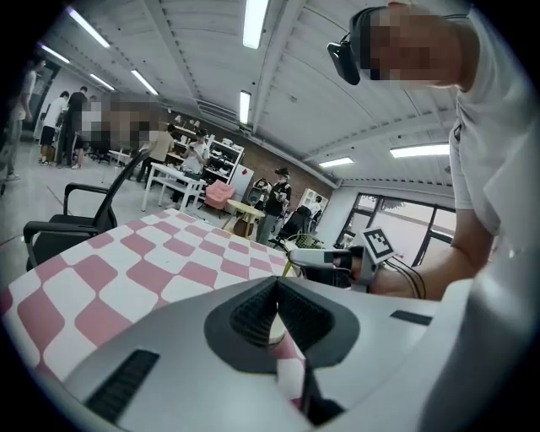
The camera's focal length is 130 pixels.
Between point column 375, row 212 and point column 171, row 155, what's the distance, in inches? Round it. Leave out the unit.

255

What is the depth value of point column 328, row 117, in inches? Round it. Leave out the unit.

79

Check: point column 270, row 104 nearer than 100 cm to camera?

No.

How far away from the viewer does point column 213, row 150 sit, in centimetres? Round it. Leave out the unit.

337

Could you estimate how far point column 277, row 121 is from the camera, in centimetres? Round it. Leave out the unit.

287

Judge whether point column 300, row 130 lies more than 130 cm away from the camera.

Yes.

